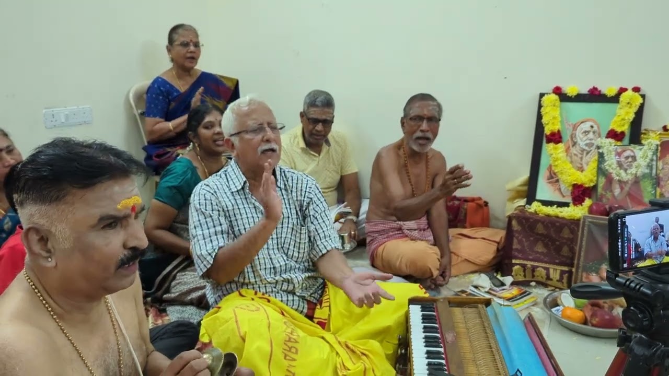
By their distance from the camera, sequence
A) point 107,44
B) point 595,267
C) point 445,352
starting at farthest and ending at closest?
1. point 107,44
2. point 595,267
3. point 445,352

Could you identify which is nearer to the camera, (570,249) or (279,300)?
(279,300)

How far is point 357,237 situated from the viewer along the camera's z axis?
3598 mm

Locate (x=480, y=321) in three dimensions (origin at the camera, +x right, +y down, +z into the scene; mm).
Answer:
(553, 506, 1969)

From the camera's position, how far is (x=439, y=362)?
1.71m

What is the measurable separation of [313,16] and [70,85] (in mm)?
1822

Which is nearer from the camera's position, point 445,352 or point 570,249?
point 445,352

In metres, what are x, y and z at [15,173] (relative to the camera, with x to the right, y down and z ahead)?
(-0.69, -0.03, 1.13)

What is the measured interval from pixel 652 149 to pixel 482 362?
6.75 ft

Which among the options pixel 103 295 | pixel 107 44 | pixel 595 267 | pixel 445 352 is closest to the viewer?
pixel 103 295

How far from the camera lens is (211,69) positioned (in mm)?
4547

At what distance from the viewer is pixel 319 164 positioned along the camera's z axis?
12.3 ft

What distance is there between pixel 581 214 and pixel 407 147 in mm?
1127

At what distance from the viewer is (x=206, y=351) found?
1.40 metres

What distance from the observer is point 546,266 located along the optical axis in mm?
3166

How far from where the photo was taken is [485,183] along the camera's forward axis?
12.3 feet

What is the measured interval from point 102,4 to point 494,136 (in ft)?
9.45

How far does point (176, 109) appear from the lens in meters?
3.80

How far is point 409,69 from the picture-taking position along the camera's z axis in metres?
3.81

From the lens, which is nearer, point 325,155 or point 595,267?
point 595,267

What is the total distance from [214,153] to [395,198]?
3.60ft

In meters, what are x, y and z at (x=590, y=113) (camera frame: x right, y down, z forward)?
(1.64, -0.48, 3.33)

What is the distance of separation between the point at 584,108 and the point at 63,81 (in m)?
3.39
